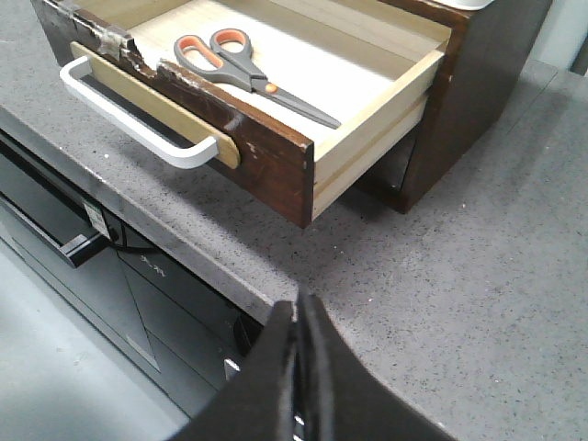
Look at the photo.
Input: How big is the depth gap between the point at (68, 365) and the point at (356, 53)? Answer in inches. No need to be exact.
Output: 31 inches
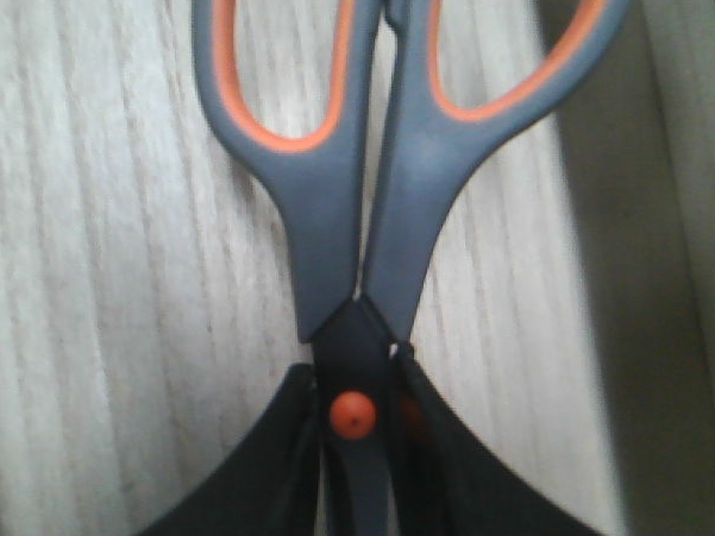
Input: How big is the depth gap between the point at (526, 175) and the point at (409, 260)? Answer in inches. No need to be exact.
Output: 3 inches
